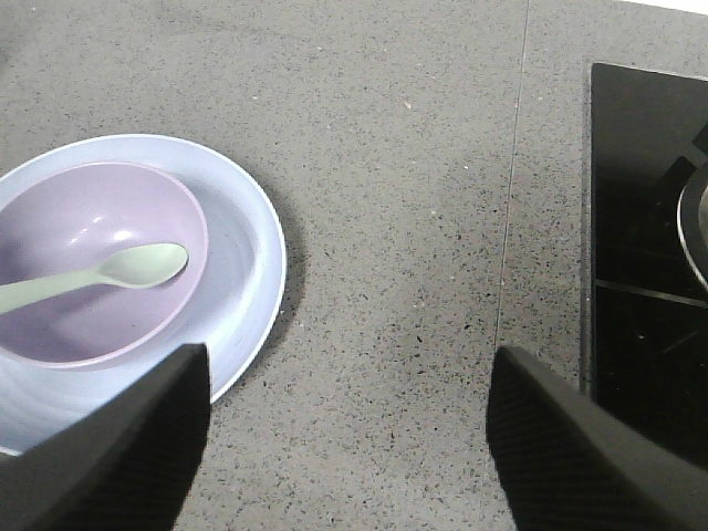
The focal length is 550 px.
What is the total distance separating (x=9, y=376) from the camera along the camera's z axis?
320 millimetres

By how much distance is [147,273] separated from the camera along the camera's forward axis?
0.349 metres

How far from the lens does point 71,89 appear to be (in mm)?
472

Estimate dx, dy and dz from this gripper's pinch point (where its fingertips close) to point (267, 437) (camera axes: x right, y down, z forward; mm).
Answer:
(-50, 77, 188)

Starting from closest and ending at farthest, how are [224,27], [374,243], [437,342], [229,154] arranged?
1. [437,342]
2. [374,243]
3. [229,154]
4. [224,27]

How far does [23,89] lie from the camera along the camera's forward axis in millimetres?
472

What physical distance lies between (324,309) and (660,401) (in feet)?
0.676

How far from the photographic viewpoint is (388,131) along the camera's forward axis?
1.465 ft

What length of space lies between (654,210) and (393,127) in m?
0.204

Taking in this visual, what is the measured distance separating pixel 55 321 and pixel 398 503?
227 mm

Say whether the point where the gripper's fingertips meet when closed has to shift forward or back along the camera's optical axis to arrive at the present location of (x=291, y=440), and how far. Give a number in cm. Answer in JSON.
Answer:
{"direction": "forward", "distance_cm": 18.7}

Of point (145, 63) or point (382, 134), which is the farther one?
point (145, 63)

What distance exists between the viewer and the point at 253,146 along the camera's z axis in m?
0.434

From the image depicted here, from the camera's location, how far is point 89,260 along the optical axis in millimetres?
363

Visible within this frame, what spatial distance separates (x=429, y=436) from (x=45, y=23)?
518 mm

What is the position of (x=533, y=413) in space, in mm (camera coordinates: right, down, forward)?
(31, 29, 96)

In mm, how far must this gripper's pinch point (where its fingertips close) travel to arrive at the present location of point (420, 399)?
213

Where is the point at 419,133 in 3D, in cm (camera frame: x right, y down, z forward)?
(5.2, -9.3, 44.5)

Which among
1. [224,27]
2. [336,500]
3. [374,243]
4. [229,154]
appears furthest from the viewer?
[224,27]

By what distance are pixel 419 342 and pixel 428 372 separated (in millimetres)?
20

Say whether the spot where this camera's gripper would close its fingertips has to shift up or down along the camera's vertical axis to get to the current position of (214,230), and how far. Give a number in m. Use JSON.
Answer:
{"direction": "up", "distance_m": 0.042}

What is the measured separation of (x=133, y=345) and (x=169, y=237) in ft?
0.327

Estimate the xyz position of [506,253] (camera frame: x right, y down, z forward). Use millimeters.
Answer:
(104, 4, 379)

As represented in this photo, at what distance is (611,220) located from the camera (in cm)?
39.3

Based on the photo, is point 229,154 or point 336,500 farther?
point 229,154

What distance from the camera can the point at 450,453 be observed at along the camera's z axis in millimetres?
305

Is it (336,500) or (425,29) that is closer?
(336,500)
